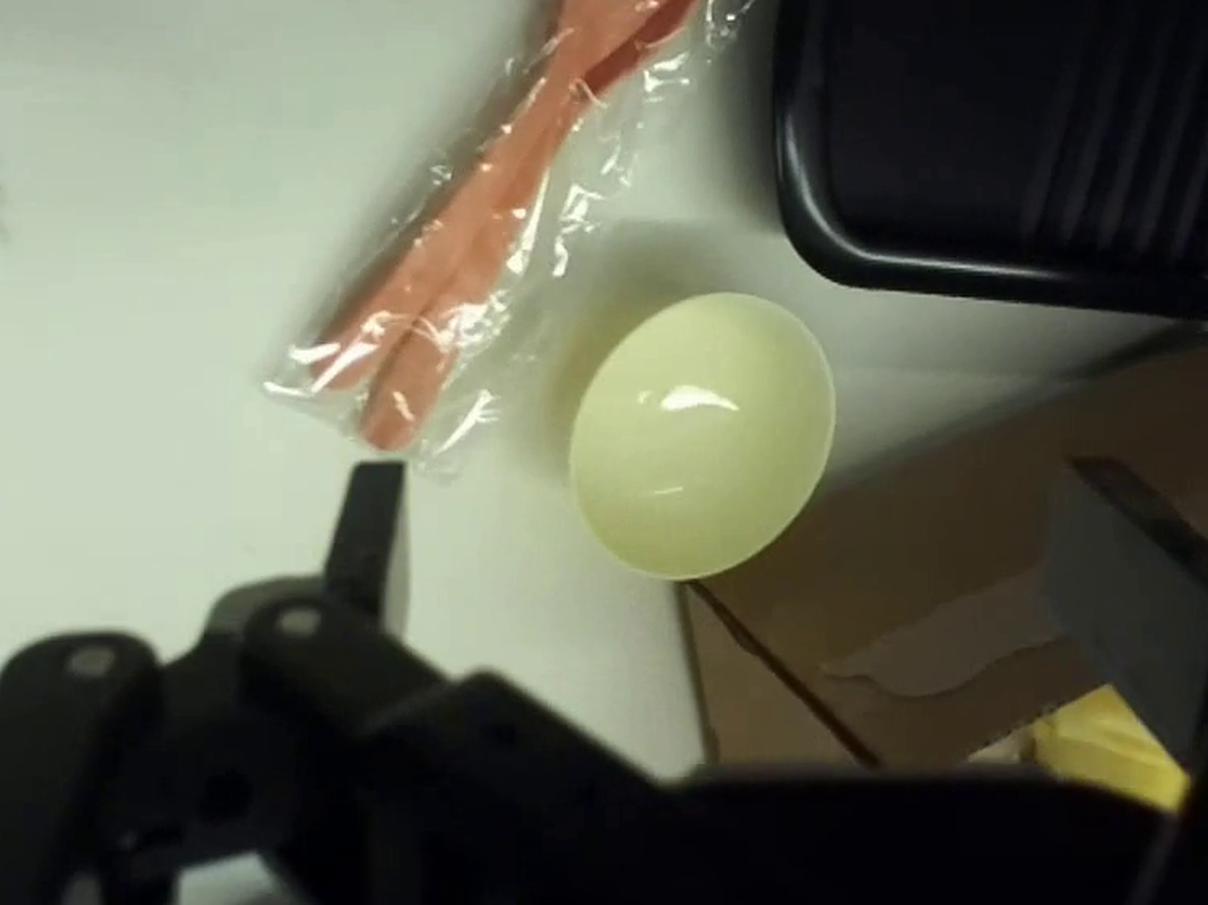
1. the white bowl how wide
84 mm
2. Tell me the distance from the viewpoint to the white bowl.
369 mm
3. From this vantage point, how far off is the black tray?
374 mm
